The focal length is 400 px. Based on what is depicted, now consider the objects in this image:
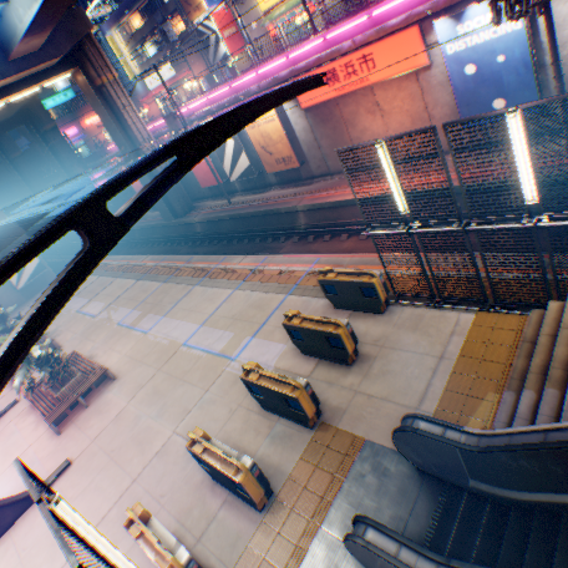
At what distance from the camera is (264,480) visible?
8.58 metres

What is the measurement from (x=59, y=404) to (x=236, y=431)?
7927 millimetres

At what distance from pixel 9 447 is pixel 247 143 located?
19727 mm

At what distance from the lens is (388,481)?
27.1ft

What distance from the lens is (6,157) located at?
43.5 metres

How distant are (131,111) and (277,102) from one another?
22.5m

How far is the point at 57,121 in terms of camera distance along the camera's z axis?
5049 cm

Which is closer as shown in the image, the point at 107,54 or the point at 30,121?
the point at 30,121

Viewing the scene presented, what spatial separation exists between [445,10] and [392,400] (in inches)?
555

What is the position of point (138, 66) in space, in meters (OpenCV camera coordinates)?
(-17.85, -26.76, 44.98)

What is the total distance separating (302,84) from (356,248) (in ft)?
32.6

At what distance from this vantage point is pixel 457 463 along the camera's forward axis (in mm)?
7280

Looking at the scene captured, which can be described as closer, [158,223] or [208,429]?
[208,429]

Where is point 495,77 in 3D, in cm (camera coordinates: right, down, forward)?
(759, -756, 1477)

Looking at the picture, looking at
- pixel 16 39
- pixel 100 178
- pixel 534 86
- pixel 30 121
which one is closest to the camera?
pixel 100 178

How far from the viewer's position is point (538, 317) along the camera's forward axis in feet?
31.3

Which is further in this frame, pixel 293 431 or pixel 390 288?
pixel 390 288

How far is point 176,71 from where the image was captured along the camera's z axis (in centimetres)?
4199

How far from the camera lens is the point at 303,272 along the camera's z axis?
15795 mm

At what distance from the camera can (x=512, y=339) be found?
9.64 metres

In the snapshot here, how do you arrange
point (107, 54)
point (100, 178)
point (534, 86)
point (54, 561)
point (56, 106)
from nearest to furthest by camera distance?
point (54, 561) → point (100, 178) → point (534, 86) → point (107, 54) → point (56, 106)

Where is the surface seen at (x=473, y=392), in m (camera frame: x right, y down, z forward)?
(3.86, 2.19, 9.01)

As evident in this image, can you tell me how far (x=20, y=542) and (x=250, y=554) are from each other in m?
7.21
